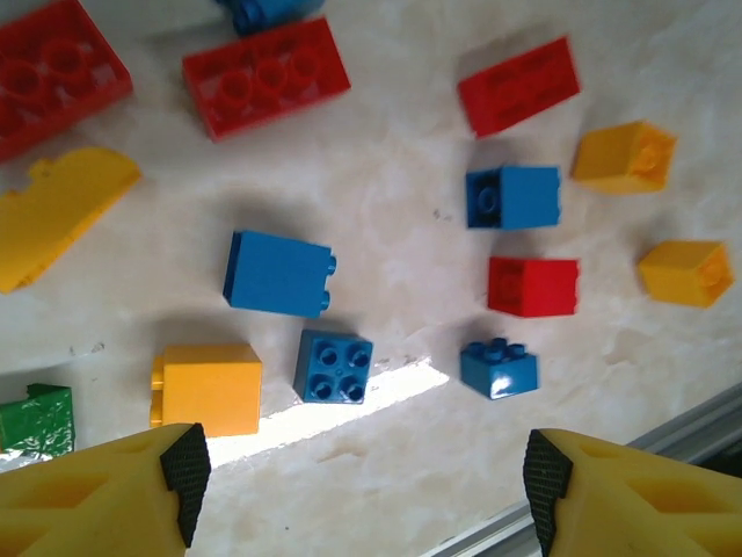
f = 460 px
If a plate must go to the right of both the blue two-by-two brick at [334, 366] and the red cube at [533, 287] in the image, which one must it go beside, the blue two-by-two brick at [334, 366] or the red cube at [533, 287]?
the red cube

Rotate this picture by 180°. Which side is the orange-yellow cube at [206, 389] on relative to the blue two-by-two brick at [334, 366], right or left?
right

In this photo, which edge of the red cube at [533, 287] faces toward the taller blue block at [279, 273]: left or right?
left

